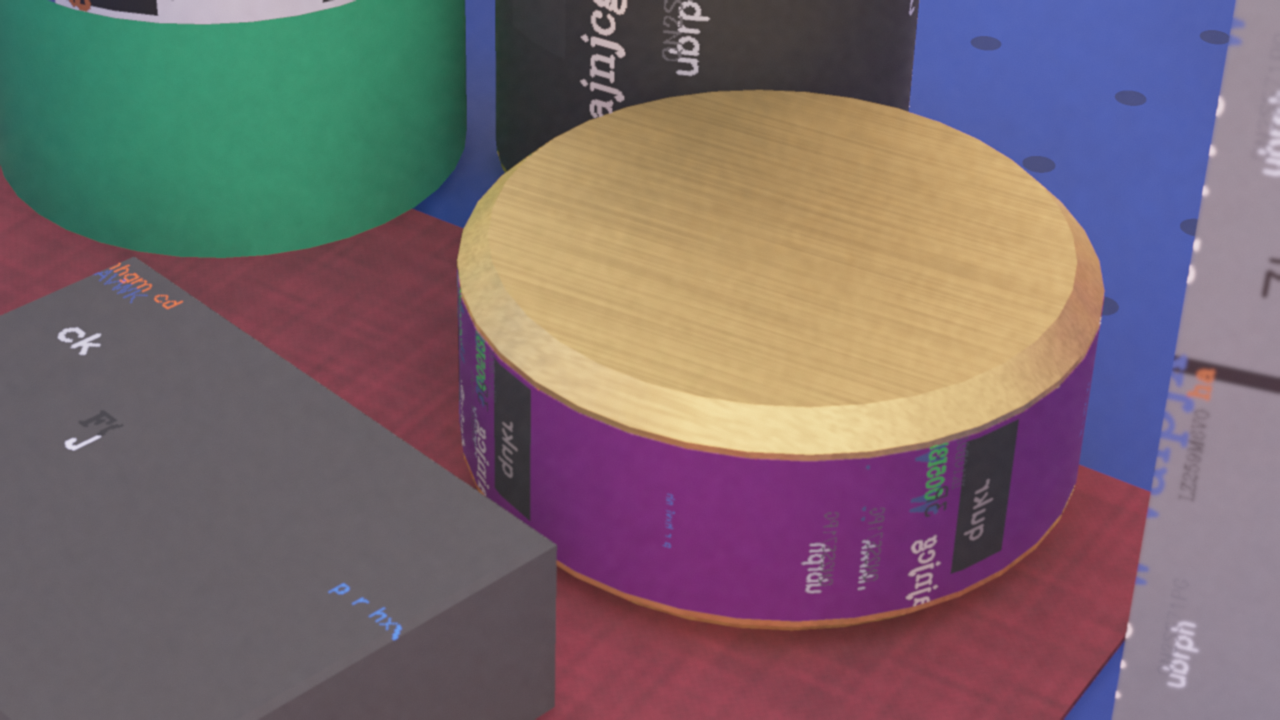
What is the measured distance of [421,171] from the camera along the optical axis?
417 millimetres

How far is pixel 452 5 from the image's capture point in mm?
411

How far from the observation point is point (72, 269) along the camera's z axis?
401 mm

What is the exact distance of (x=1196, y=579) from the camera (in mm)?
220

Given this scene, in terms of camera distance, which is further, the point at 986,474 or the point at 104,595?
the point at 986,474

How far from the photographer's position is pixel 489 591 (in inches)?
11.96

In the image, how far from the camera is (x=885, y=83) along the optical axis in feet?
1.322

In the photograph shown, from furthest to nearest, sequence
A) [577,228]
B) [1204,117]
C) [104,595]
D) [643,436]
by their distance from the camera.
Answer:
[1204,117], [577,228], [643,436], [104,595]

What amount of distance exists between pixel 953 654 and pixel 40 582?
0.371 feet

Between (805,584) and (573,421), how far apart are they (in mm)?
35

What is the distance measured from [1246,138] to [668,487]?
137 mm

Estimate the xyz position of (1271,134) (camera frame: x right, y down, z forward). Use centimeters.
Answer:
(4.6, -1.7, 19.6)

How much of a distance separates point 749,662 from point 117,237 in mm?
131

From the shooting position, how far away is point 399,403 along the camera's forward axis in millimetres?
376

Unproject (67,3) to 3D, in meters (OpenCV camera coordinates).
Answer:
(-0.083, -0.052, 0.385)

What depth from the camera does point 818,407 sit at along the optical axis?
318 mm

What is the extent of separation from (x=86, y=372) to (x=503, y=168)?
0.106 m

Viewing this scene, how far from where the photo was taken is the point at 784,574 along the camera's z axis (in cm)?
32.7

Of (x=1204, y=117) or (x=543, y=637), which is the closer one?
(x=543, y=637)

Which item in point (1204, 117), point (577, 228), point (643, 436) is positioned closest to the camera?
point (643, 436)

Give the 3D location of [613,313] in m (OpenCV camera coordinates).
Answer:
(-0.003, -0.006, 0.333)

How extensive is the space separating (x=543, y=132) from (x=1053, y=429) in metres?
0.106
